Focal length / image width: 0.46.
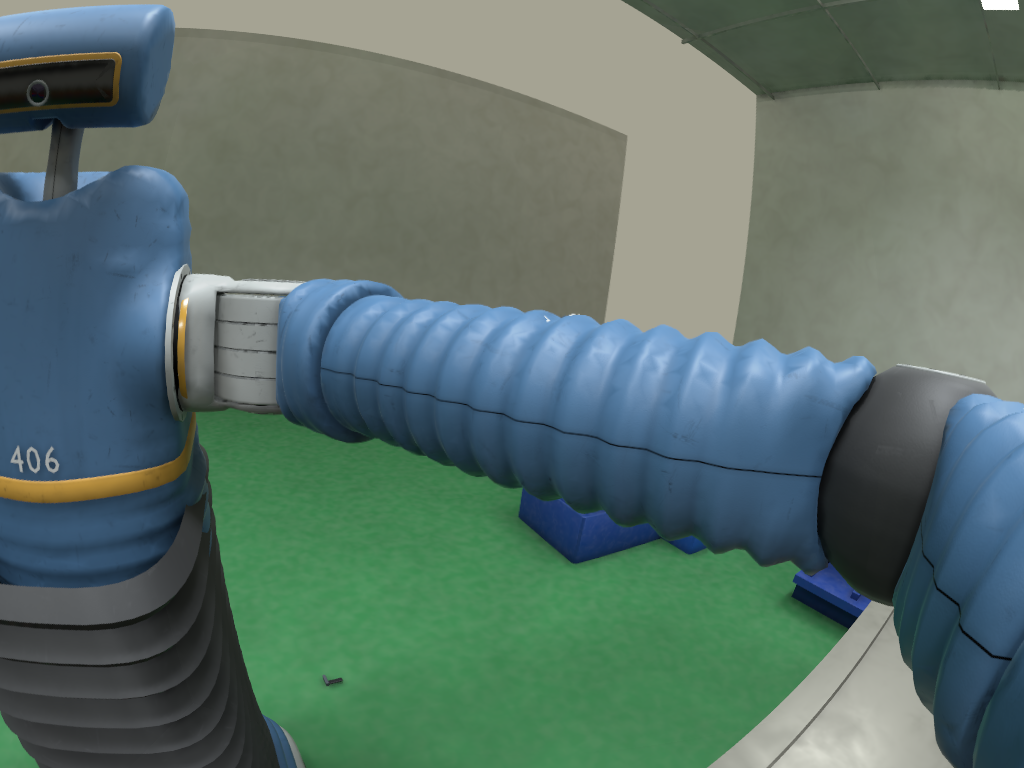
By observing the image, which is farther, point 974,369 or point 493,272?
point 493,272

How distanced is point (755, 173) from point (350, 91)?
5.86m

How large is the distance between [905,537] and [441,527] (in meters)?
2.23

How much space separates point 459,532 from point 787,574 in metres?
1.69

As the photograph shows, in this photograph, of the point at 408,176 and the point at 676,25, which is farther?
the point at 408,176

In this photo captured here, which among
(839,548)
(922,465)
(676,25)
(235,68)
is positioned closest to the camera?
(922,465)

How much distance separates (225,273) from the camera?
5534mm

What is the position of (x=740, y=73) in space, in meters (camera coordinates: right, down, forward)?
(2.999, -4.075, 4.757)

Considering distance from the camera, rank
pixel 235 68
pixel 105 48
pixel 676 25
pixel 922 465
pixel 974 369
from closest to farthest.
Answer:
pixel 922 465 → pixel 105 48 → pixel 974 369 → pixel 676 25 → pixel 235 68

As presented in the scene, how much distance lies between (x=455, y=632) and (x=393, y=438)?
145.5cm

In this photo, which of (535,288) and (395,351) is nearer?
(395,351)

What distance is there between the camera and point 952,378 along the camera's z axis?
0.444 feet

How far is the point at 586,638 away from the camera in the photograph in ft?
5.01

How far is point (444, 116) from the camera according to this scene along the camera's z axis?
6.53m

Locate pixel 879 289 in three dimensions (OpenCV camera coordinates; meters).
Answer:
(4.135, -1.063, 4.120)

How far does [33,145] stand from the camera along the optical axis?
3.43 m

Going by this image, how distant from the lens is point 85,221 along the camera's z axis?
0.27 metres

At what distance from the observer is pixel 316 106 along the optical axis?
5530mm

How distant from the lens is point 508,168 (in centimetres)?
730.6

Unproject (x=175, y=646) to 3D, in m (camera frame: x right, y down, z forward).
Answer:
(-0.311, 0.243, 0.311)

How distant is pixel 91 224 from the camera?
274 millimetres

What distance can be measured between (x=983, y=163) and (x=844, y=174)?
1.83 meters

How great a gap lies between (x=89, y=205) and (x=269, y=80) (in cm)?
700.9
